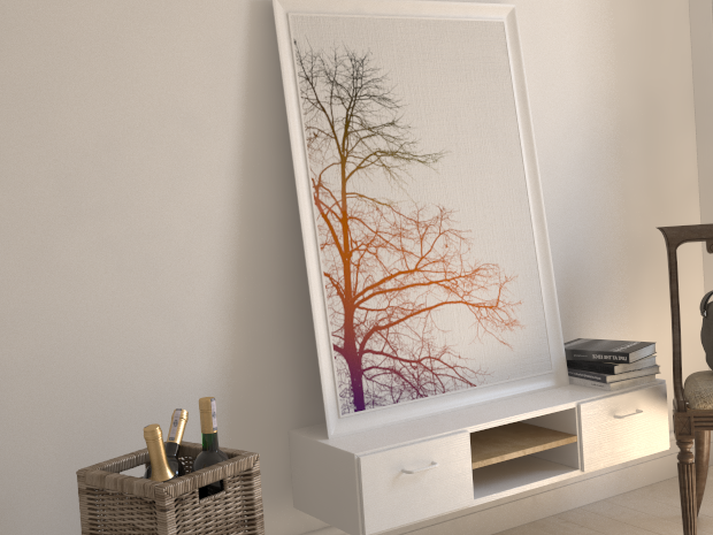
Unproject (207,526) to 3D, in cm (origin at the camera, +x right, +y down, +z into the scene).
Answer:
(-30, 53, 209)

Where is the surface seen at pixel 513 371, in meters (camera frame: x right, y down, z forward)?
(0.46, 0.30, 2.99)

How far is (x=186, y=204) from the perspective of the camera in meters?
2.56

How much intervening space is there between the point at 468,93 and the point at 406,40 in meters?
0.26

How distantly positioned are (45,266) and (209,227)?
43 centimetres

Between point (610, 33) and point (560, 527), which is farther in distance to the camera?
point (610, 33)

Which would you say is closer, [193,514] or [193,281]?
[193,514]

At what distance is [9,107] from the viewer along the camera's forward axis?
231 cm

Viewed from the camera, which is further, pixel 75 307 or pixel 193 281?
pixel 193 281

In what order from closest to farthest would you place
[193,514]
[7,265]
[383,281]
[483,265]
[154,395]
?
1. [193,514]
2. [7,265]
3. [154,395]
4. [383,281]
5. [483,265]

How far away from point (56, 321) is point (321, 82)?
0.93 m

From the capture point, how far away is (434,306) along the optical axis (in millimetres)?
2851

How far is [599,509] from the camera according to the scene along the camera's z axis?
331 cm

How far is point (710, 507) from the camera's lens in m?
3.26

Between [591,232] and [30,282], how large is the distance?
183 centimetres

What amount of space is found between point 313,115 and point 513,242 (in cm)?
75

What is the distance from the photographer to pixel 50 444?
94.2 inches

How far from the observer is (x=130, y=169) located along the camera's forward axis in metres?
2.48

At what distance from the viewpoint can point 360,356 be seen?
2709mm

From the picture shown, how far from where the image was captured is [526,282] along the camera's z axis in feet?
9.98

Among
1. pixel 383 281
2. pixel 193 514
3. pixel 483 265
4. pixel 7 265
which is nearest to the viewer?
pixel 193 514

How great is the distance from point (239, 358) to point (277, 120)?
639 millimetres

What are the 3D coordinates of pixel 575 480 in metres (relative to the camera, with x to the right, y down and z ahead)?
(0.71, 0.68, 3.33)
